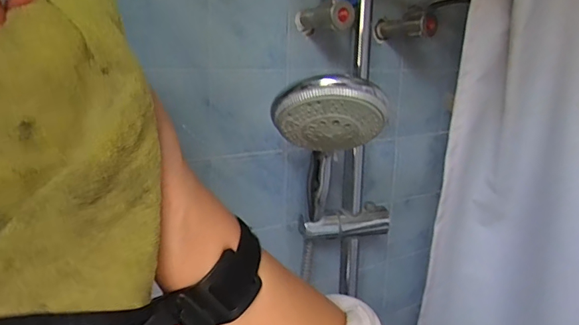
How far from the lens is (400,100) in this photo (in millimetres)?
693

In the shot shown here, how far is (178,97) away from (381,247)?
40.3 cm

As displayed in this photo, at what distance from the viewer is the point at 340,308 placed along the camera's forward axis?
0.370m

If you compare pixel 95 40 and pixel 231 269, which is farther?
pixel 231 269

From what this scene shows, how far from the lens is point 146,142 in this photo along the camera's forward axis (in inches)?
9.87

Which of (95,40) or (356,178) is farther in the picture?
(356,178)

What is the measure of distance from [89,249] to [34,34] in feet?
0.357

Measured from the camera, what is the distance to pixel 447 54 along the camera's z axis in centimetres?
70.8

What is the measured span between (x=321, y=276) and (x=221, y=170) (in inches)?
9.96

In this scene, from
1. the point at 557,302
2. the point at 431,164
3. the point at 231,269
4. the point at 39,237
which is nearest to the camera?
the point at 39,237

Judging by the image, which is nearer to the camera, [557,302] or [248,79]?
[248,79]

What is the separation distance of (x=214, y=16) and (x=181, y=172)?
0.282 metres

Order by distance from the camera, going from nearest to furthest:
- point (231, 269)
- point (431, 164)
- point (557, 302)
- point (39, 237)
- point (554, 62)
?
point (39, 237) → point (231, 269) → point (554, 62) → point (557, 302) → point (431, 164)

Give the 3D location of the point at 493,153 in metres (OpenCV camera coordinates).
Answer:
(0.275, -0.012, 0.635)

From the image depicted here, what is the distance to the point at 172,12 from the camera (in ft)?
1.598

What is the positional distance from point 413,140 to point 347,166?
7.27 inches

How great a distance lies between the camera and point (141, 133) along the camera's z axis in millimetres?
246

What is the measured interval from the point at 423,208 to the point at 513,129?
0.207 metres

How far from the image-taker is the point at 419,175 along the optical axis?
2.488 feet

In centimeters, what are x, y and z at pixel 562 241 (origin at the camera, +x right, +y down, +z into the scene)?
(33.9, 9.8, 58.4)

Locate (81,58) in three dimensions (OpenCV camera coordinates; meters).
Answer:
(-0.106, -0.053, 0.240)

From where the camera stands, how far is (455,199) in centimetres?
65.0

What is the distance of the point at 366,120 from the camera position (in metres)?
0.441
